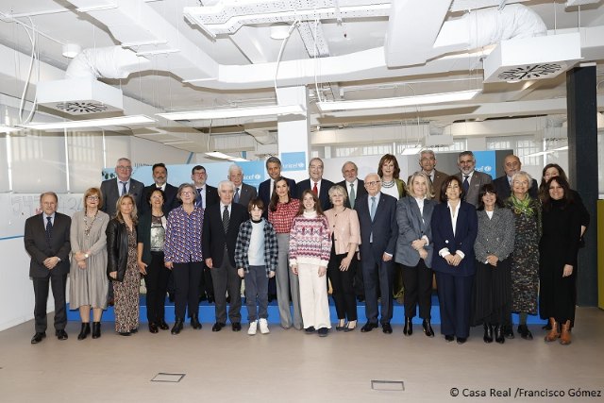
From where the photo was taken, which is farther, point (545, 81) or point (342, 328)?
point (545, 81)

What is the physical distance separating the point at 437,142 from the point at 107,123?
26.0 feet

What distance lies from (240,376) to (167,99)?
6.70 metres

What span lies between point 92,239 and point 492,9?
16.0 ft

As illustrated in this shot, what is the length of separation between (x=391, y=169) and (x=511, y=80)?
1495mm

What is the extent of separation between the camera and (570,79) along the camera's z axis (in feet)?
19.6

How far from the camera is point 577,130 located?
5.82 m

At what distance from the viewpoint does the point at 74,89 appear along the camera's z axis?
4.52m

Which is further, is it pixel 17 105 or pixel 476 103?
pixel 476 103

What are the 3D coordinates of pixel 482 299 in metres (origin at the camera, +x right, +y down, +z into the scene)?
(1.77, 0.96, 4.35)

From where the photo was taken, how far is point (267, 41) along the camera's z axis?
231 inches

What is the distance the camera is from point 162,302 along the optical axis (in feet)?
16.8

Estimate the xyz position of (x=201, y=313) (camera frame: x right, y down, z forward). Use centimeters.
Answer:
(-122, 136, 538)

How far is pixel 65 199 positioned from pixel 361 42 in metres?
5.19

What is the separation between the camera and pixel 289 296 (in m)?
5.16

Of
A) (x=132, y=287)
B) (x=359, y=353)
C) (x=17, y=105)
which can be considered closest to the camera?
(x=359, y=353)

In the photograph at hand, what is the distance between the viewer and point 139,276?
5031 mm

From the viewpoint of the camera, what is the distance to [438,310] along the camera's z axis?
4953mm

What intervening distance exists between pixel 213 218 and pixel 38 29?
306cm

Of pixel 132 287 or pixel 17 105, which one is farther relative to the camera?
pixel 17 105

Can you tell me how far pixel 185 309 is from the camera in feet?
16.6

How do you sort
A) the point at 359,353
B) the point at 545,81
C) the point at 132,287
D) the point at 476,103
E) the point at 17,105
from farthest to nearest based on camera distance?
the point at 476,103 > the point at 545,81 > the point at 17,105 > the point at 132,287 > the point at 359,353

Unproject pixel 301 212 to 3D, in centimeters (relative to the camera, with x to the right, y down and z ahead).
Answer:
(0, 12, 468)
